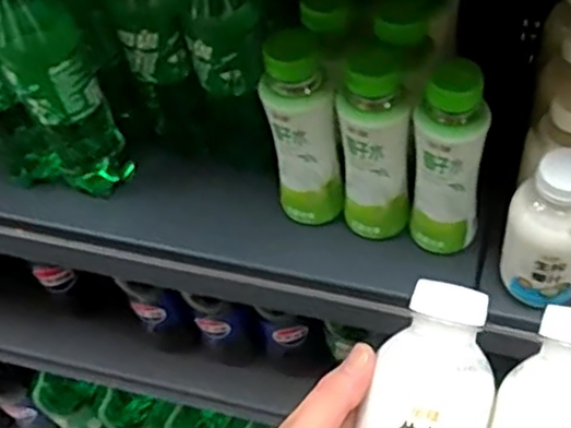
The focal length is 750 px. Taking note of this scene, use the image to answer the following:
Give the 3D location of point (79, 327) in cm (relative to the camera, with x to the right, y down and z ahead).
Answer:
(-29.0, 16.5, 112.8)

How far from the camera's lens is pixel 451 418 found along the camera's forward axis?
35.4 cm

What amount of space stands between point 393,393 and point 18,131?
46.1cm

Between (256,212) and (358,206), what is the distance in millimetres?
164

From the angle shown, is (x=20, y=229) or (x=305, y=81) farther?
(x=20, y=229)

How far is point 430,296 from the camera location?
1.273 ft

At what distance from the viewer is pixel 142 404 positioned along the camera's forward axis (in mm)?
1279

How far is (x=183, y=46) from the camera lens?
63.3 cm

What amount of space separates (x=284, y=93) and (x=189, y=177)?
0.227m

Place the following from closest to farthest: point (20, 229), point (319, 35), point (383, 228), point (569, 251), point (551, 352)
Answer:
point (551, 352) < point (569, 251) < point (319, 35) < point (383, 228) < point (20, 229)

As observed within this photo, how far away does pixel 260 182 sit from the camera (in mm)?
754

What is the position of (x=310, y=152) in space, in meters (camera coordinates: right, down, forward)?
(0.023, -0.049, 0.604)

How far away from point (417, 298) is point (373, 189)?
224 mm

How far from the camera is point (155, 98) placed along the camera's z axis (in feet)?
2.372

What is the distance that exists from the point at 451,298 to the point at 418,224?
0.244 meters

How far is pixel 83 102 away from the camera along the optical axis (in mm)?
635

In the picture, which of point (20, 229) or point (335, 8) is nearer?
point (335, 8)

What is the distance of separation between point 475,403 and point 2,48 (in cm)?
45.2

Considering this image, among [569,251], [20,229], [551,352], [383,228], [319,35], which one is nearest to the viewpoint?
[551,352]

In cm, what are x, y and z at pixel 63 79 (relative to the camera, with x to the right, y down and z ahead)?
(-16.3, -10.1, 60.8)

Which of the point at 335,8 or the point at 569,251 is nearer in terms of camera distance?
the point at 569,251

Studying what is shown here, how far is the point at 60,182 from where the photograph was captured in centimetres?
75.7

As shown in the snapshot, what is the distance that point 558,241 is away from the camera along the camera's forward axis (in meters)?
0.512
